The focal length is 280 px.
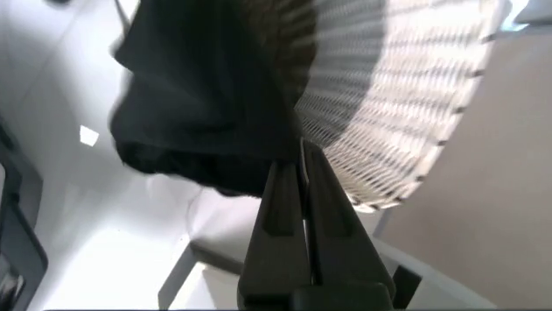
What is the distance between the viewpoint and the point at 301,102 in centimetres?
53.5

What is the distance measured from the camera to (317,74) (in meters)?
0.518

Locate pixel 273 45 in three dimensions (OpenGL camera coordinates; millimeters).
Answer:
(-5, 220, -563)

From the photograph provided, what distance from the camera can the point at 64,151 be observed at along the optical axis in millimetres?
531

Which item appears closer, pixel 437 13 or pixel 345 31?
pixel 437 13

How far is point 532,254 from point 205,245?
2.553 ft

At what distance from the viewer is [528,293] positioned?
63.5cm

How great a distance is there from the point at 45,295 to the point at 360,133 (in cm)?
70.1

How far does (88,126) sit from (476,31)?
0.632 m

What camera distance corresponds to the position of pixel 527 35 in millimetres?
868

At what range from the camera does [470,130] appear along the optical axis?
0.860 metres

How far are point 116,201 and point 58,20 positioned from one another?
35.4 cm

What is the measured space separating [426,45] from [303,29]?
0.792 ft

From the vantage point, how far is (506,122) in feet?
2.636

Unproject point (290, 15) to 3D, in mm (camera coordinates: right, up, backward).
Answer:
(28, 264, -531)

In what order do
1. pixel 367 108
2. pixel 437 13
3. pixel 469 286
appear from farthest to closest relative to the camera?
pixel 469 286 → pixel 367 108 → pixel 437 13

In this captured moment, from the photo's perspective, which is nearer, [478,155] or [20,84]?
[20,84]

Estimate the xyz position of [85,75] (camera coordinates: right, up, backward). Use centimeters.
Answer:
(-35.6, 14.9, -51.8)

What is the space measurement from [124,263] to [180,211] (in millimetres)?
166

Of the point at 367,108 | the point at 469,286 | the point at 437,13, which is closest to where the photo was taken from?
the point at 437,13

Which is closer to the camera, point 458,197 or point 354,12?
point 354,12

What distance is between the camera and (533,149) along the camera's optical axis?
28.98 inches

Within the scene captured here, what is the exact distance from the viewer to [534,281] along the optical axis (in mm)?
635
